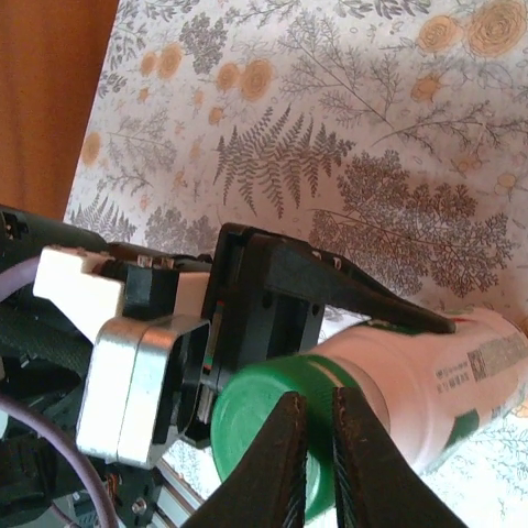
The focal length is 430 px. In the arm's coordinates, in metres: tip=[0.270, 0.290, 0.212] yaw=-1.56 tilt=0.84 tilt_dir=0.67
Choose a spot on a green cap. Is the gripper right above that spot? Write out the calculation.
Green cap: at (255, 389)
Going straight down, the gripper lands at: (325, 410)
Offset right in the picture ≈ -0.018 m
Offset up in the picture ≈ 0.004 m
Picture right, in the arm's axes = (cos(yaw), sin(yaw)) = (cos(-1.56), sin(-1.56)) = (0.011, -1.000)
Picture up, in the arm's axes = (-sin(yaw), cos(yaw)) = (1.000, 0.011)
Move = offset right * picture right + offset up * picture up = -0.018 * (0.011, -1.000) + 0.004 * (1.000, 0.011) = (0.004, 0.018) m
Goal = tip + move = (0.270, 0.290) + (0.004, 0.018) = (0.274, 0.308) m
Length of the move = sqrt(0.004^2 + 0.018^2) = 0.018 m
Lined up (within 0.02 m)? 0.018 < 0.02, so yes
